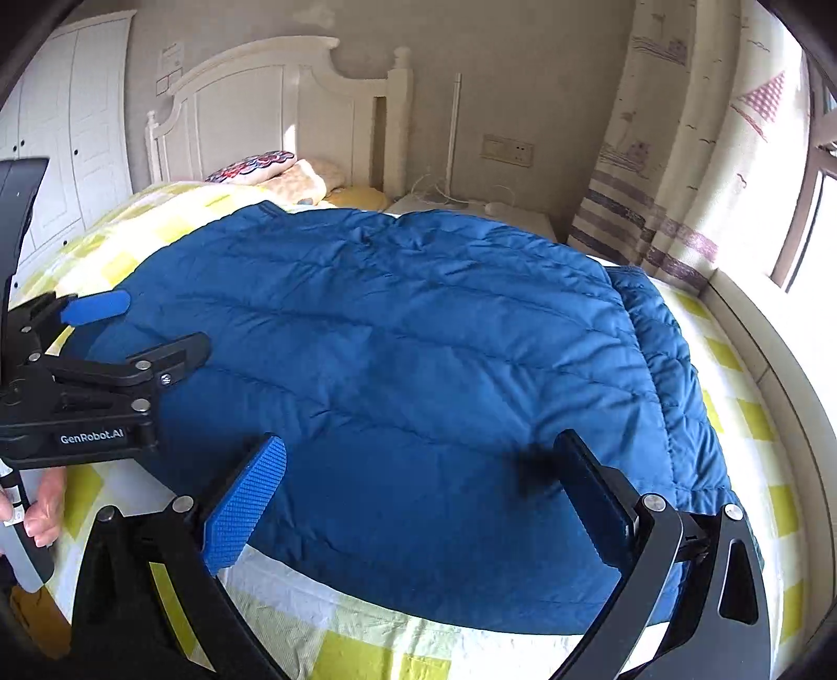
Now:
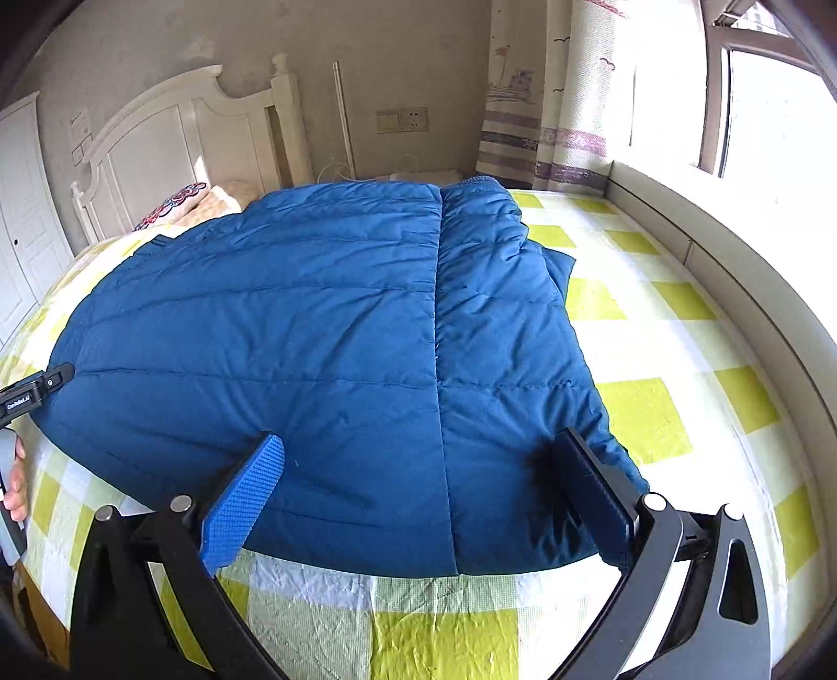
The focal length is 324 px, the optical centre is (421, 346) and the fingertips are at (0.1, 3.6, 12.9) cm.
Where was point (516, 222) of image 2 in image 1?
[682, 338]
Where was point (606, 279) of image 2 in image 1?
[710, 391]
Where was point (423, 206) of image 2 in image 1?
[612, 295]
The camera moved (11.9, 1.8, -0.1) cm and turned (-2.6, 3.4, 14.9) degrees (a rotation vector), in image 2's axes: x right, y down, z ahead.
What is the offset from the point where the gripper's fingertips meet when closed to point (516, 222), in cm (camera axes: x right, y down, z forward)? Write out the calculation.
In image 1: (682, 338)
Lens distortion: too large to triangulate
Depth ≈ 20.3 cm
Right of the camera ≈ 6.5 cm
Down from the camera ≈ -8.5 cm
Offset = (right, down, depth) - fingertips = (6.5, -8.5, 20.3) - (0.1, 3.6, 12.9) = (6.4, -12.1, 7.4) cm
Between the fingers? no
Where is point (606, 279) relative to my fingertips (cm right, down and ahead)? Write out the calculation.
In image 1: (710, 391)
Lens distortion: too large to triangulate
Depth ≈ 24.3 cm
Right of the camera ≈ 16.0 cm
Down from the camera ≈ -5.9 cm
Offset = (right, down, depth) - fingertips = (16.0, -5.9, 24.3) - (0.1, 3.6, 12.9) = (15.9, -9.5, 11.4) cm
Between the fingers? no
